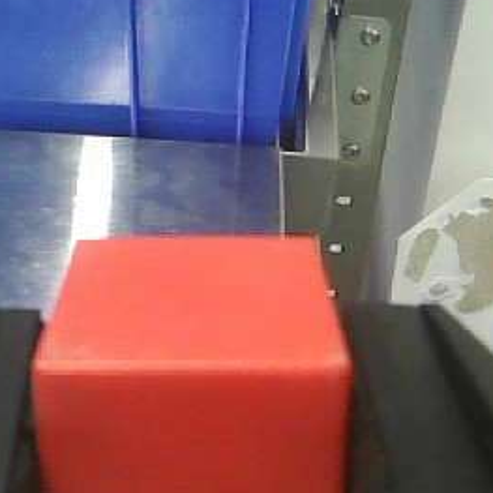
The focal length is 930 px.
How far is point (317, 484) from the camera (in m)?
0.10
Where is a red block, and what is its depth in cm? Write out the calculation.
Pixel: (195, 370)
Edge pixels: (36, 418), (345, 418)
Apparent size = 345 - 36 = 309 px
Actual size ≈ 3.3 cm
Depth = focal length · actual size / apparent size = 930 · 3.3 / 309 = 9.9 cm
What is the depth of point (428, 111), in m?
0.84
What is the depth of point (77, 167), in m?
0.54
